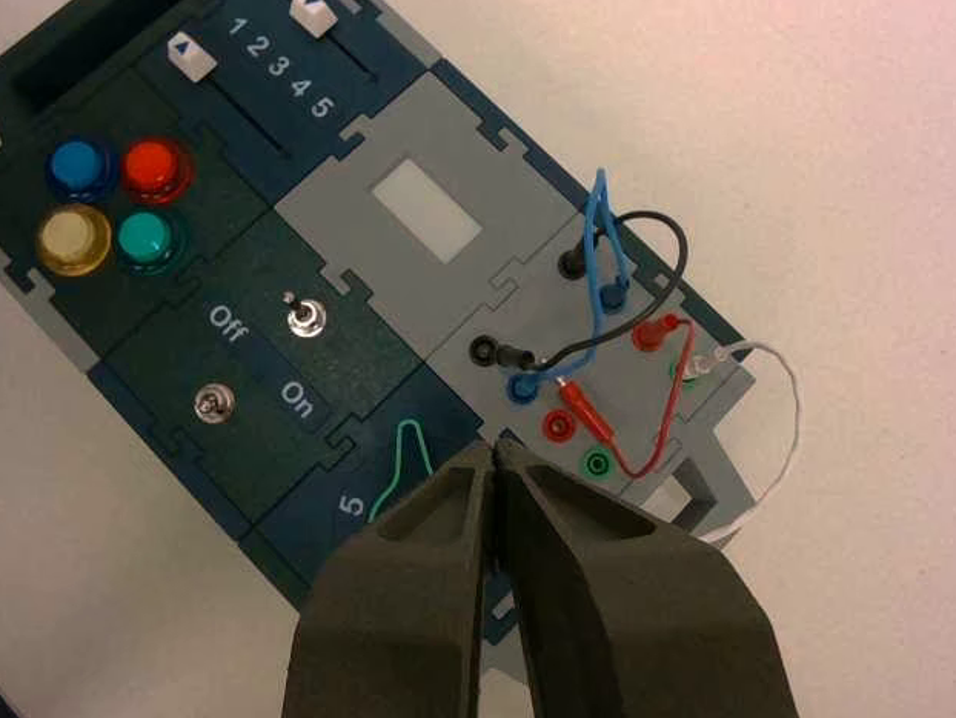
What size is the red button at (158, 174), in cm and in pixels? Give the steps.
Physical size ≈ 2.8 cm
Opposite edges: (158, 139), (158, 203)
Size in pixels = 203 − 139 = 64 px
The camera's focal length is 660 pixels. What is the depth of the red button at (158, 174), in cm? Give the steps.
Depth = focal length × physical size / size in pixels = 660 × 2.8 / 64 = 28.9 cm
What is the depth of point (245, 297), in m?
0.28
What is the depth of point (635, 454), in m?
0.28
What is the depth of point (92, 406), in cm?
35.3
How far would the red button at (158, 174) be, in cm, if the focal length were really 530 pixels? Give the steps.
Depth = focal length × physical size / size in pixels = 530 × 2.8 / 64 = 23.2 cm
